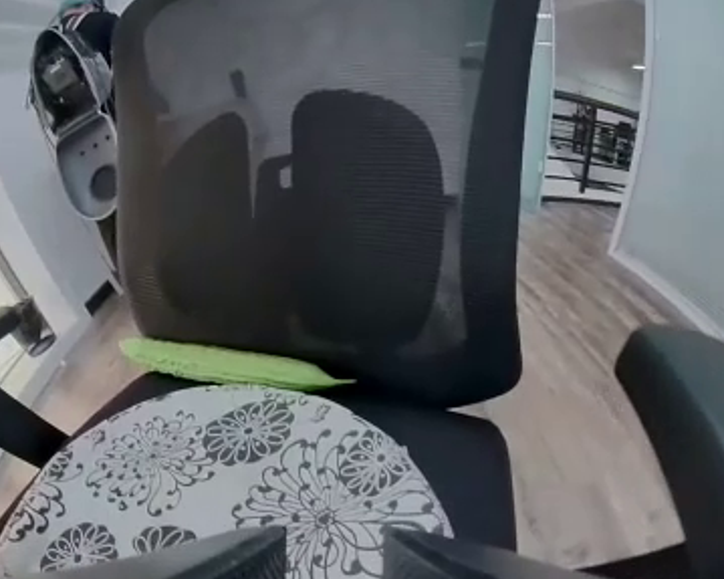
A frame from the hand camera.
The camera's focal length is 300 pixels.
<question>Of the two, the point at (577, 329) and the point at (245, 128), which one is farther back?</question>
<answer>the point at (577, 329)</answer>
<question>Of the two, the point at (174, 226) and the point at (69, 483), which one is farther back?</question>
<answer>the point at (174, 226)</answer>
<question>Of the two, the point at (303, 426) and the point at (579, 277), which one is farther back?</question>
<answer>the point at (579, 277)</answer>
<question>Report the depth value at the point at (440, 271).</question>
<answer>26 centimetres</answer>
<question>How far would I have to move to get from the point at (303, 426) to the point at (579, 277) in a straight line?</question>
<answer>169 centimetres</answer>
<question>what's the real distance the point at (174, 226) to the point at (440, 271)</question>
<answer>28 centimetres</answer>
